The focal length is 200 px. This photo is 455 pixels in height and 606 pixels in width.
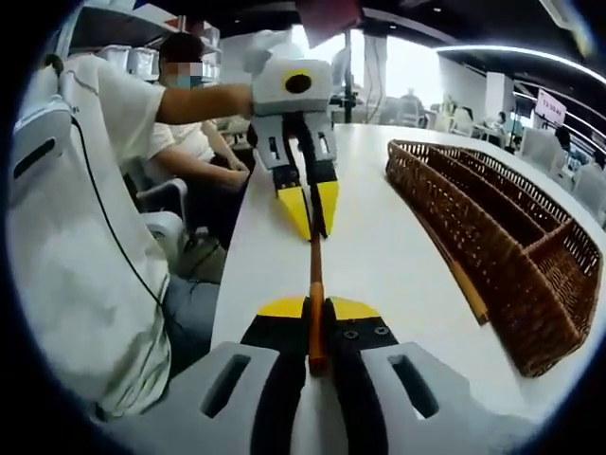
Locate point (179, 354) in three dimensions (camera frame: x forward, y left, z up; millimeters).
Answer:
(225, 237, -252)

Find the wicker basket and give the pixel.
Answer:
(502, 246)

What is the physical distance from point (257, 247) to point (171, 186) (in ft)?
2.065

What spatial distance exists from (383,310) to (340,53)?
1.034 metres

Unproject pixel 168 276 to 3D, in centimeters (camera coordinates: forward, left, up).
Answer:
(31.1, 29.5, -13.1)

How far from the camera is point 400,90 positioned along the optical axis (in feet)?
10.339

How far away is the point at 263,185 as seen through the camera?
26.3 centimetres

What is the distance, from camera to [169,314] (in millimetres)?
257

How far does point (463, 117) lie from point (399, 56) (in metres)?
1.776

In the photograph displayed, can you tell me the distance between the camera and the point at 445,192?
0.165 m

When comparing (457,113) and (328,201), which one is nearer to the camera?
(328,201)

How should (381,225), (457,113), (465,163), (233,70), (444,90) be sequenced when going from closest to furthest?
(381,225), (465,163), (457,113), (233,70), (444,90)

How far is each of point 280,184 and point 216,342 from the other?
135 mm

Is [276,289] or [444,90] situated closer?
[276,289]

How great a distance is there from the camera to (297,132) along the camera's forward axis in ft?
0.673

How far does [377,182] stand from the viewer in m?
0.278

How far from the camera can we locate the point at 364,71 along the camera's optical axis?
302.4cm

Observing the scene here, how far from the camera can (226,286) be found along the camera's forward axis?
12.6cm
